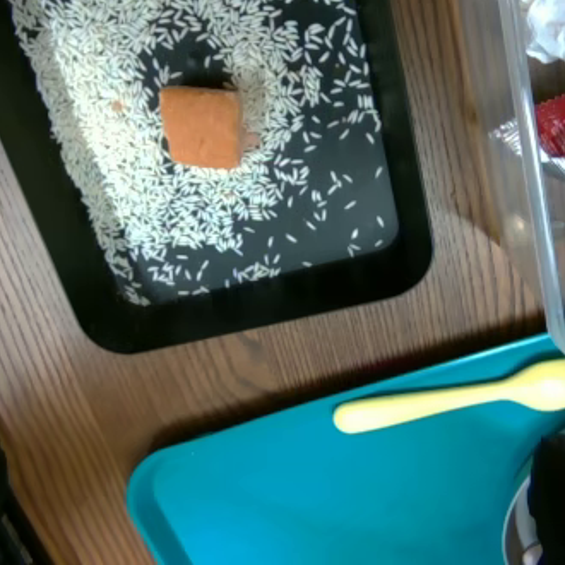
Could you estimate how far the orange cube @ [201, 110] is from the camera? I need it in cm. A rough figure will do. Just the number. 26
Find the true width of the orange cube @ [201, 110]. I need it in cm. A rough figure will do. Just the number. 4
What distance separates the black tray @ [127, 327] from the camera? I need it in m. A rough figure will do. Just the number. 0.32
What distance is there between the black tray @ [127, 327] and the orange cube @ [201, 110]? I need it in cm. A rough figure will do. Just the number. 13
